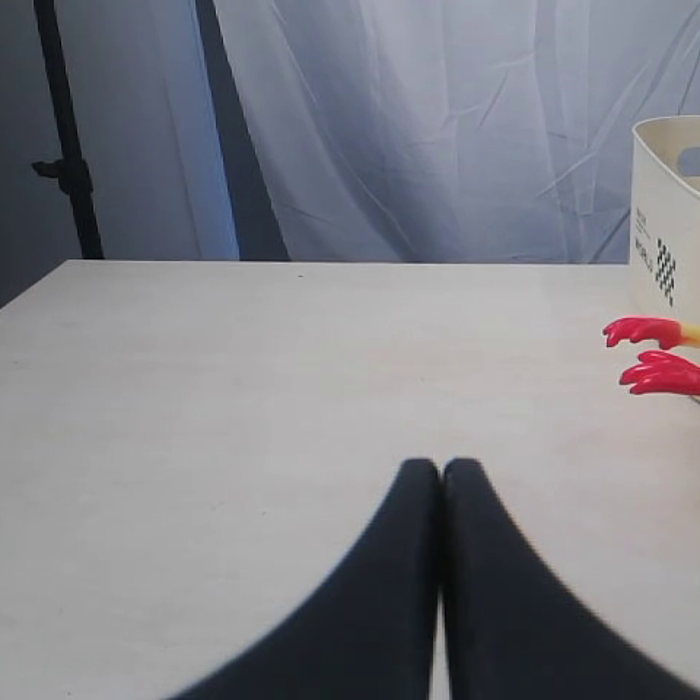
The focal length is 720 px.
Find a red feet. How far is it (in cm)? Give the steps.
Pixel: (633, 328)
Opposite edges: (604, 330), (681, 334)
Size in the image = √((681 - 604)² + (334 - 330)²) = 77 px
True size ≈ 4.1 cm
Distance = focal length · true size / size in the image = 720 · 4.1 / 77 = 38.3 cm
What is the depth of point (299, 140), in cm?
91.0
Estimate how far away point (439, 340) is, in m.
0.565
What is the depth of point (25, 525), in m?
0.395
